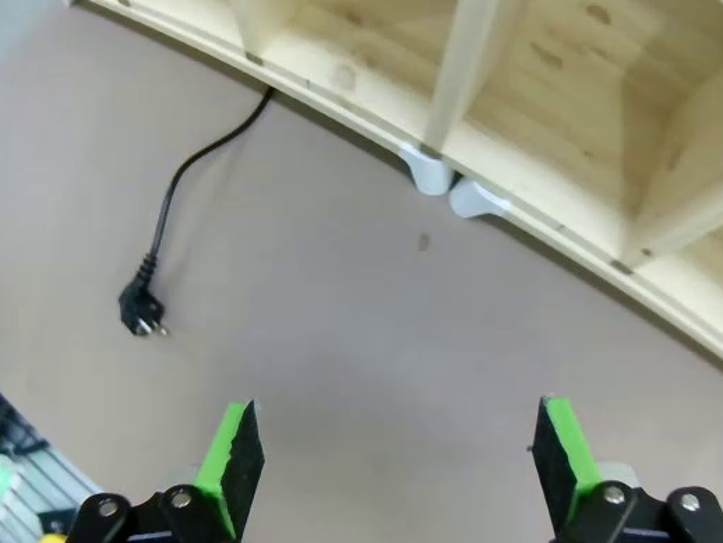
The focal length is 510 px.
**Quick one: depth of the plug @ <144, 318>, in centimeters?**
41.2 cm

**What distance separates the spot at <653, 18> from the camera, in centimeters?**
34.2 cm

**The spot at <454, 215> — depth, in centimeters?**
46.0 cm

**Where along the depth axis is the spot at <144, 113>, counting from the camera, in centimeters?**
48.5 cm

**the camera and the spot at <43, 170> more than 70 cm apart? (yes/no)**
no

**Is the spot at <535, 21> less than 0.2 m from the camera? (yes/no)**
no

